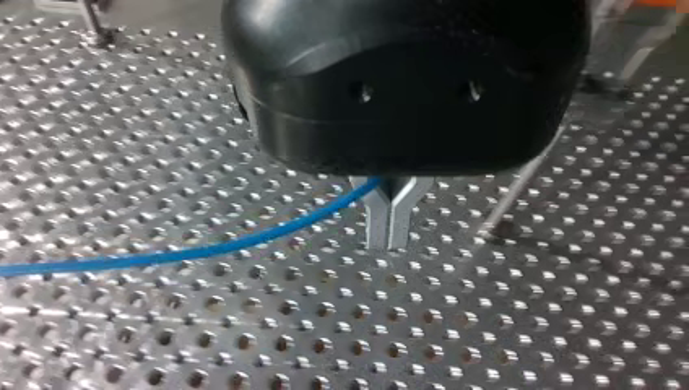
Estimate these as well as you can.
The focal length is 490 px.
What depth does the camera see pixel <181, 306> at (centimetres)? Approximately 26.8 cm.
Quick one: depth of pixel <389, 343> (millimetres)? Approximately 265 mm.
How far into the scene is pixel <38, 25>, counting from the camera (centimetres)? Approximately 36.8 cm.
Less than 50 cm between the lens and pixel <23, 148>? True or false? True.
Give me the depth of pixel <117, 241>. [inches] Approximately 11.1 in.
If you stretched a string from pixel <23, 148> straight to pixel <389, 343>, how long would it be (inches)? Approximately 10.0 in.
